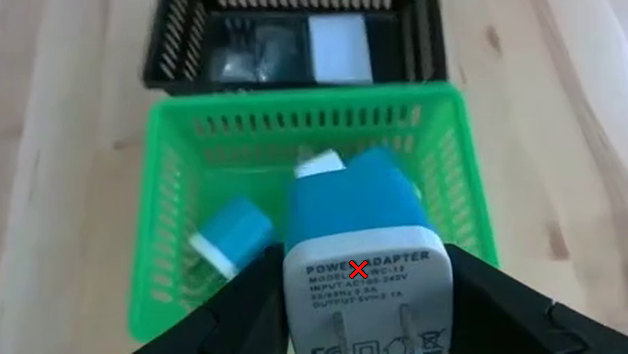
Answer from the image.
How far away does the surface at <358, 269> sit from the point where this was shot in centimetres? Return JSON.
{"result_cm": 8.5}
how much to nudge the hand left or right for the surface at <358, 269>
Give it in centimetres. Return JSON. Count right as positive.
{"right_cm": -0.5}
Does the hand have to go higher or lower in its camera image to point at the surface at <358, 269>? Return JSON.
{"result": "up"}
